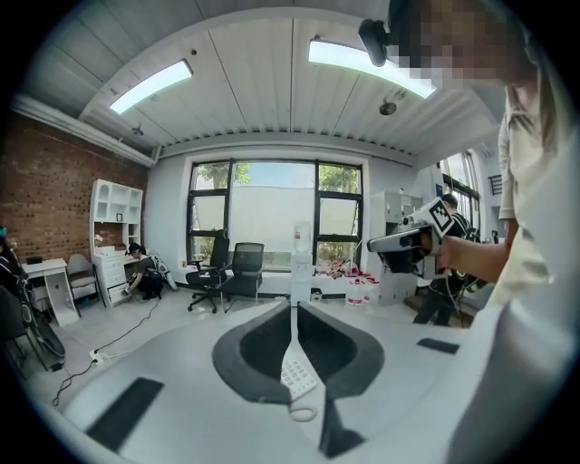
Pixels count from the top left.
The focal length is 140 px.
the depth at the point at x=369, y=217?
Around 227.2 centimeters.
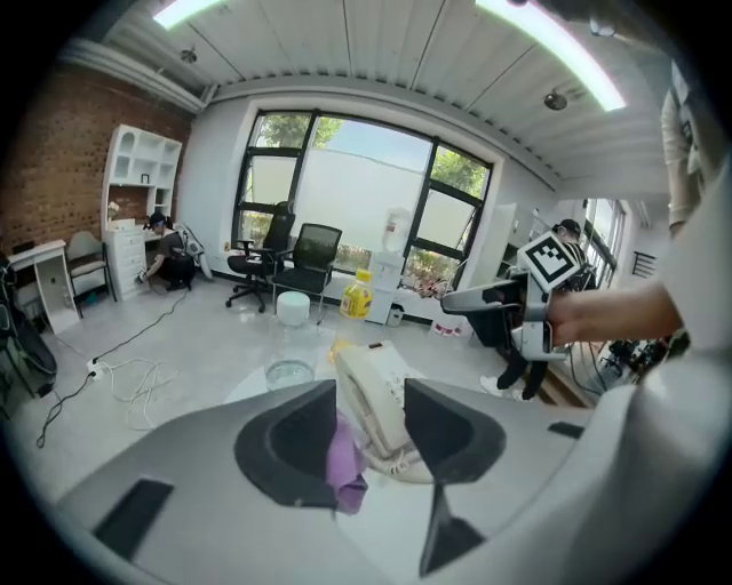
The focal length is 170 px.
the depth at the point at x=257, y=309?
Around 169.3 centimeters.
